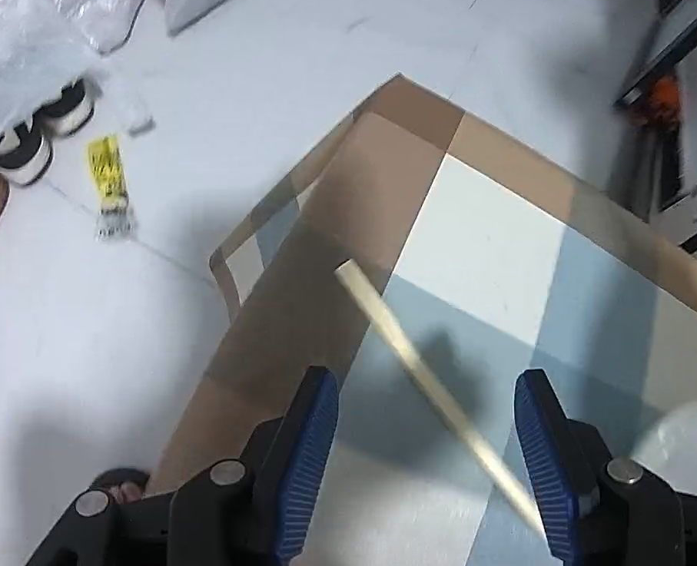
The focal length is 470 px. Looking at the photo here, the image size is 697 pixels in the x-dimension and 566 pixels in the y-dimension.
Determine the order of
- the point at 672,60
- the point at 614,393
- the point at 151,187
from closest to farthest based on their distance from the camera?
the point at 614,393
the point at 151,187
the point at 672,60

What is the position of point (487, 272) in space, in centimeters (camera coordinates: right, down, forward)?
(5.1, -0.4, 16.9)

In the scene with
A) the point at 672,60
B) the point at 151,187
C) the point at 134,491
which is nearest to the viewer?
the point at 134,491

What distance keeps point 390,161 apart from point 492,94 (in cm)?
71.6

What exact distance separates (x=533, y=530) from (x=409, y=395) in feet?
0.221

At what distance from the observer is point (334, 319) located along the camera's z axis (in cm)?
15.2

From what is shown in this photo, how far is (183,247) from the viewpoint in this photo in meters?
0.570

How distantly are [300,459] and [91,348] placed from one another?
0.519 m

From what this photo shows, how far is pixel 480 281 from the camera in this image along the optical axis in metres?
0.167

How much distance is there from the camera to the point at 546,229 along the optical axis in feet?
0.598

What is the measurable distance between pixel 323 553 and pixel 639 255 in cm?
18.6

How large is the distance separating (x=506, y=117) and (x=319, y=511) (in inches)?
31.03

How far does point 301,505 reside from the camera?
8.2 cm

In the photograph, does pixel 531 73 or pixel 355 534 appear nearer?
pixel 355 534

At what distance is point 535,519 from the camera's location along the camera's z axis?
14.2cm

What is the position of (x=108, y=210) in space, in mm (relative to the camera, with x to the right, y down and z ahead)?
(-310, -89, 547)

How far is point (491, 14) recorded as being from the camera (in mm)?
873

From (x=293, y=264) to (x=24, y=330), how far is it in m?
0.519

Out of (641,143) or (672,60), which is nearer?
(672,60)

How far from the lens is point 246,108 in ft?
2.150

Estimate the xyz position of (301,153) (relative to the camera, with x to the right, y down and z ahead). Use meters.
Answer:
(-0.069, -0.180, 0.651)

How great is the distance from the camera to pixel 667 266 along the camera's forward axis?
19.6 cm

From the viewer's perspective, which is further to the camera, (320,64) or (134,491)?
(320,64)
